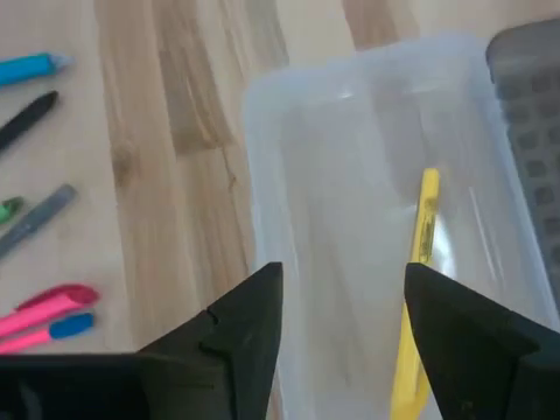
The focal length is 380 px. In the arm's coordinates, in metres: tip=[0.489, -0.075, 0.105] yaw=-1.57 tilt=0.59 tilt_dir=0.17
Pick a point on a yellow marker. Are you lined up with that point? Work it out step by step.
Yellow marker: pixel (410, 394)
Where the gripper would land: (349, 287)
Offset right in the picture ≈ 0.030 m
Offset up in the picture ≈ -0.054 m
Picture right, in the arm's axes = (cos(yaw), sin(yaw)) = (cos(-1.57), sin(-1.57)) = (0.001, -1.000)
Picture up, in the arm's axes = (-sin(yaw), cos(yaw)) = (1.000, 0.001)
Move = offset right × picture right + offset up × picture up = 0.030 × (0.001, -1.000) + (-0.054) × (1.000, 0.001) = (-0.054, -0.030) m
Goal = tip + move = (0.489, -0.075) + (-0.054, -0.030) = (0.435, -0.105) m
Distance to move = √((-0.054)² + (-0.030)²) = 0.062 m
Lined up (within 0.02 m)? 0.062 ≥ 0.02, so no
